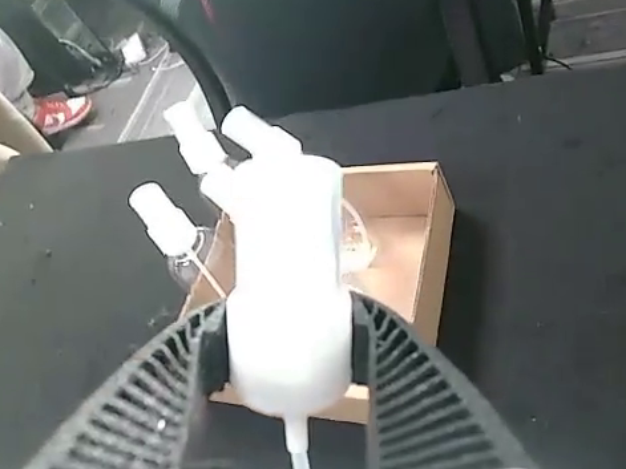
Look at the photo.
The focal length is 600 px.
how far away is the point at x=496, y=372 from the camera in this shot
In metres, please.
0.328 metres

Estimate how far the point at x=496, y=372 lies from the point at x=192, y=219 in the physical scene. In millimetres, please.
284 millimetres

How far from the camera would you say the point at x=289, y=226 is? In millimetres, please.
113 millimetres

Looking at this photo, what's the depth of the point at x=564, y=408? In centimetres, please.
30.5 centimetres

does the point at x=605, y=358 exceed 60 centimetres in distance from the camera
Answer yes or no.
No

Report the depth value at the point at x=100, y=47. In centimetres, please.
208.9 centimetres

